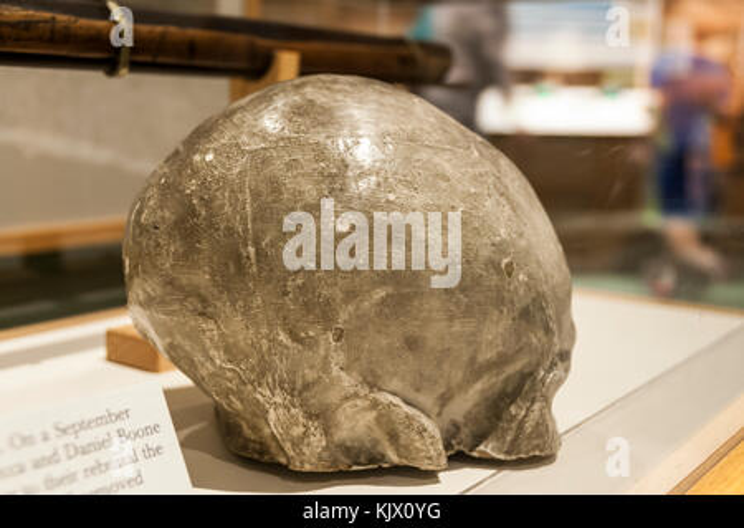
I need to know which is nearer the camera, the human skull or the small wooden stand at <134, 350>.
The human skull.
Determine the physical width of the human skull.
16.8 cm.
